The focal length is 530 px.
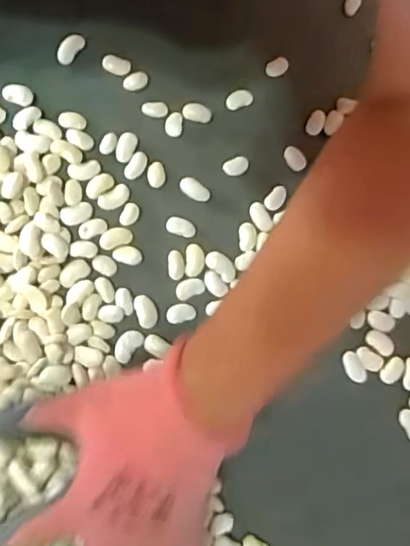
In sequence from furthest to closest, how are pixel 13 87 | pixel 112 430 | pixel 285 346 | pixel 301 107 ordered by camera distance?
pixel 301 107 > pixel 13 87 > pixel 112 430 > pixel 285 346

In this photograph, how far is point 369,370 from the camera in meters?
0.400

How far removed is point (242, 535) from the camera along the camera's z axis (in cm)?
38.4

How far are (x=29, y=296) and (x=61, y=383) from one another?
0.061 metres

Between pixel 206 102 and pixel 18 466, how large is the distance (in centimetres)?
27.8

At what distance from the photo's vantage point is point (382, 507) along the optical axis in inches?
15.70

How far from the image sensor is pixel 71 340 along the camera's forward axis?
0.365 meters

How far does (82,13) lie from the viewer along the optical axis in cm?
38.2

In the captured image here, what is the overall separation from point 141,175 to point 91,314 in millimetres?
105

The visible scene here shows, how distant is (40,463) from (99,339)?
3.26 inches

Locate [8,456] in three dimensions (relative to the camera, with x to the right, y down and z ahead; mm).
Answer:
(-122, 112, 340)

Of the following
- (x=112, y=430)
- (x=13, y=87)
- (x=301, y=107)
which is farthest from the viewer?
(x=301, y=107)

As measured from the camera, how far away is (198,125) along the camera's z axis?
15.37 inches

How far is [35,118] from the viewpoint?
0.366m

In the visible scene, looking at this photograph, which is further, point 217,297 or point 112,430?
point 217,297

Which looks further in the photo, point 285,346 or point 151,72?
point 151,72

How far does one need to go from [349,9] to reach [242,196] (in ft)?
0.592

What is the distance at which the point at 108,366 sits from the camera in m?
0.369

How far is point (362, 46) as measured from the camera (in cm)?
41.6

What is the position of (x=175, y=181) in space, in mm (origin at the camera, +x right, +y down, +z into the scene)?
(-22, -67, 386)

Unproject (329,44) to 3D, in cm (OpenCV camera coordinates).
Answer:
(9.9, -18.2, 41.4)

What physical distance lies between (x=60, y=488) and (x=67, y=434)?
0.042 m

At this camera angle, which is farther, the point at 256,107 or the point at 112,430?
the point at 256,107
